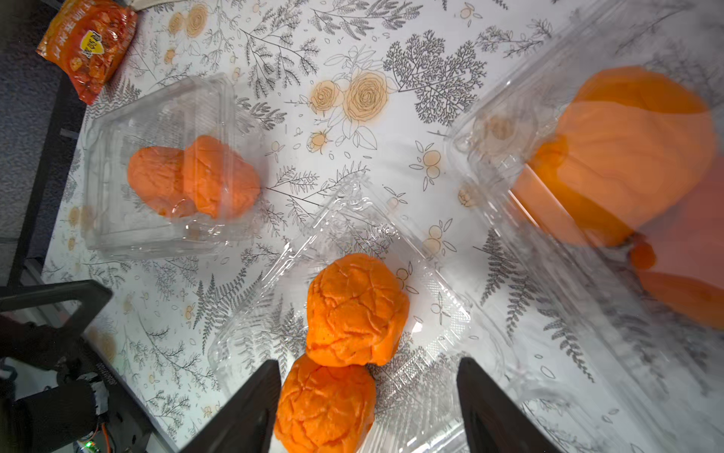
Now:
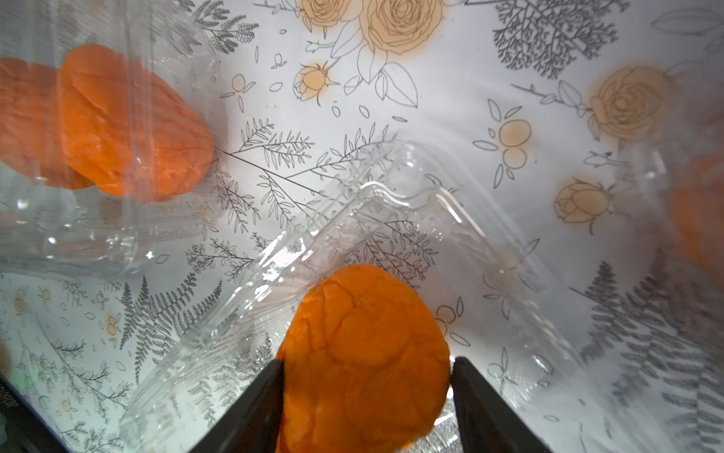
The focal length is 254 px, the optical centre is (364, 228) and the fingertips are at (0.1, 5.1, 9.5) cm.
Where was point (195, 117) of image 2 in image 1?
[250, 168]
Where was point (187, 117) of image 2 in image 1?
[247, 168]
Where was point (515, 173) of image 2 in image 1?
[434, 180]
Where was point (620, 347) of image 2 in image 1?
[508, 281]
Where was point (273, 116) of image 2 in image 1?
[295, 163]
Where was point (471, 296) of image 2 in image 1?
[416, 260]
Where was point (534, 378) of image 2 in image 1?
[459, 310]
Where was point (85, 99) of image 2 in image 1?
[200, 161]
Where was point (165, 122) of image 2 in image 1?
[236, 171]
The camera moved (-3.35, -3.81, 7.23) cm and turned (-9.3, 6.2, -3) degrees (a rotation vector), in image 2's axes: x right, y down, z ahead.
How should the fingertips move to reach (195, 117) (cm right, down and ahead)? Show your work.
Match in image 1: (250, 168)
Lens distortion: small
Without the rotation = (250, 168) rotated by (9.3, -6.2, 3) degrees = (212, 110)
Parallax in x = 212 - 195 = 17 px
Pixels from centre = 212 - 364 = -152 px
Depth = (focal length * move right - pixels from centre * move ahead) / parallax = (254 * (-3.35) - (-152) * 7.23) / 17 = (-850.9 - (-1098.96)) / 17 = 248.06 / 17 = 14.6 cm
Right of the camera ≈ -9.8 cm
Down from the camera ≈ -5.9 cm
From the fingertips = (right, down, depth) - fingertips = (-9.8, -5.9, 14.6) - (0.1, 5.1, 9.5) = (-9.9, -11.0, 5.1) cm
Between the fingers? no
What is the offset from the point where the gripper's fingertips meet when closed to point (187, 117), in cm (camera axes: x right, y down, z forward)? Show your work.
Match in image 1: (247, 168)
Lens distortion: small
Without the rotation = (247, 168) rotated by (9.3, -6.2, 3) degrees = (208, 109)
Parallax in x = 208 - 187 = 21 px
Pixels from centre = 208 - 364 = -156 px
Depth = (focal length * move right - pixels from centre * move ahead) / parallax = (254 * (-3.35) - (-156) * 7.23) / 21 = (-850.9 - (-1127.88)) / 21 = 276.98 / 21 = 13.2 cm
Right of the camera ≈ -9.2 cm
Down from the camera ≈ -5.4 cm
From the fingertips = (right, down, depth) - fingertips = (-9.2, -5.4, 13.2) - (0.1, 5.1, 9.5) = (-9.3, -10.5, 3.7) cm
Between the fingers? no
